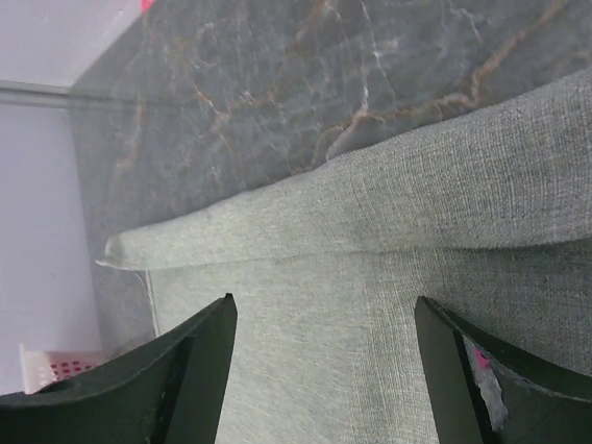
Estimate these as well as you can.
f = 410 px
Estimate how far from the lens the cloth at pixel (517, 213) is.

Around 11.6 cm.

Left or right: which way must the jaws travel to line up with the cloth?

Right.

